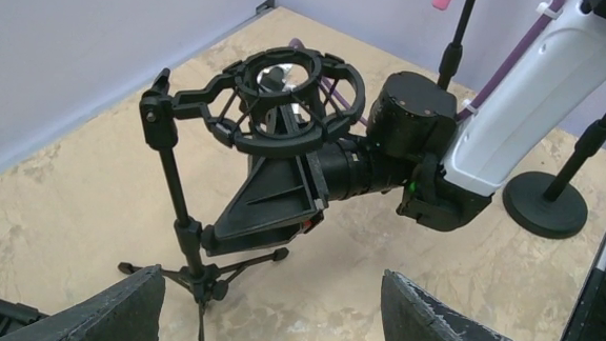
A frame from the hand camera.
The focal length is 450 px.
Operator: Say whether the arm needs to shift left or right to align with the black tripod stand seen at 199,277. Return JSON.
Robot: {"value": "left"}
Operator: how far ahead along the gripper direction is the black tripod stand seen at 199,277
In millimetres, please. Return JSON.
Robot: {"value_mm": 163}
